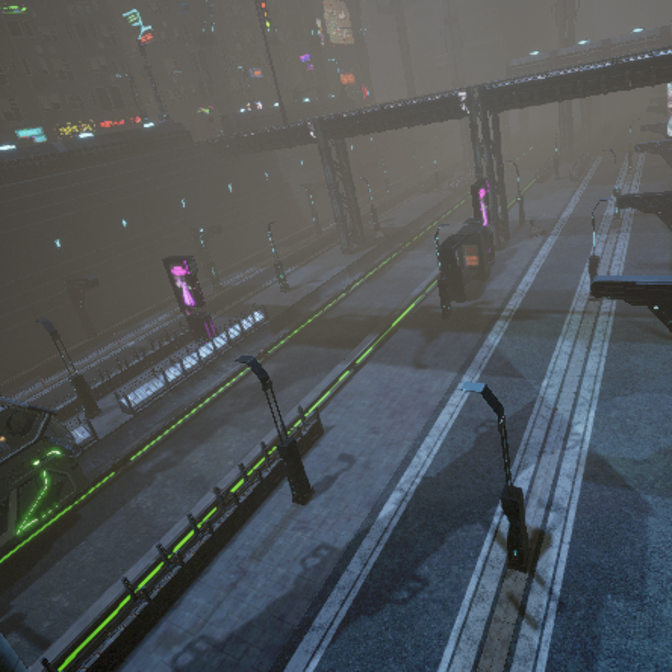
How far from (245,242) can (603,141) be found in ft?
192

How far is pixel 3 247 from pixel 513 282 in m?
33.9

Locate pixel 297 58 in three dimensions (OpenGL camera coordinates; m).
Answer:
(-5.60, 41.69, -69.78)

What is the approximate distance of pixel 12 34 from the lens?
4152cm

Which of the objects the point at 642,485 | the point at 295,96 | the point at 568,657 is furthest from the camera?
the point at 295,96

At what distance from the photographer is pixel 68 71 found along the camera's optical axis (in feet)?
153

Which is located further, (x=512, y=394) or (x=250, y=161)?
(x=250, y=161)

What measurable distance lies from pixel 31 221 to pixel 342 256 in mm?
23489

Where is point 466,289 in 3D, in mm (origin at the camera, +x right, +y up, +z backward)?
(8679, 3111, -30930)

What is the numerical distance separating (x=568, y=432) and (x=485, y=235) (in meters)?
16.9

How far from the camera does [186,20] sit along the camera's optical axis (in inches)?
2128

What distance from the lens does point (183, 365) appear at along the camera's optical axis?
28538mm

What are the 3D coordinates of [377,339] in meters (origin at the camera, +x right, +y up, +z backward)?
(2.65, -0.12, -29.37)

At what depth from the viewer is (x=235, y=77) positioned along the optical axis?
2457 inches

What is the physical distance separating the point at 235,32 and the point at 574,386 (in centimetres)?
6396

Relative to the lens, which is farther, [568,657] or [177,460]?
[177,460]

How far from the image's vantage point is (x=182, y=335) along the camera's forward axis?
33.2 m

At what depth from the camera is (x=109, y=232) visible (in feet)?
130

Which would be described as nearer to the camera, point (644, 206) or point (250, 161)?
point (644, 206)

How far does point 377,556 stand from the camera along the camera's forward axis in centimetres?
1501

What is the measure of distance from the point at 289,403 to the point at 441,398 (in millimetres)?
8457

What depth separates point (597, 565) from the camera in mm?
12884

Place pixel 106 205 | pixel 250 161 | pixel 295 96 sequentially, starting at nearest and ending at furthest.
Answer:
1. pixel 106 205
2. pixel 250 161
3. pixel 295 96
